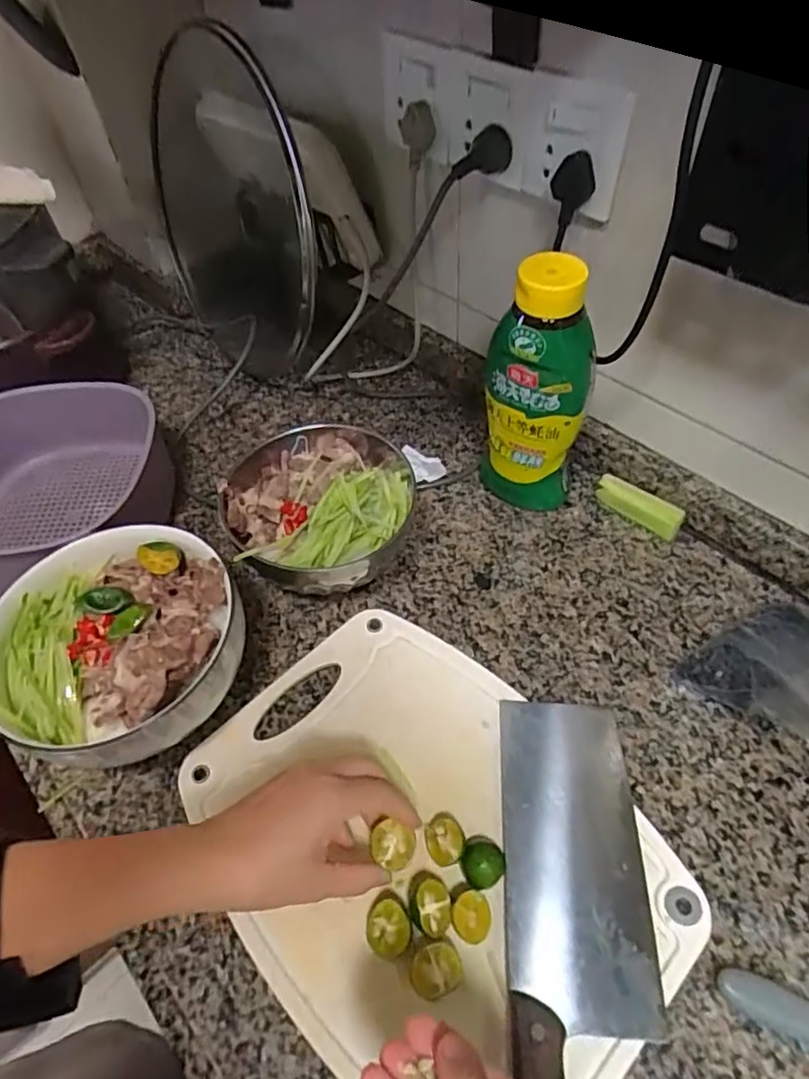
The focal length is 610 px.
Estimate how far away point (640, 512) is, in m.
0.594
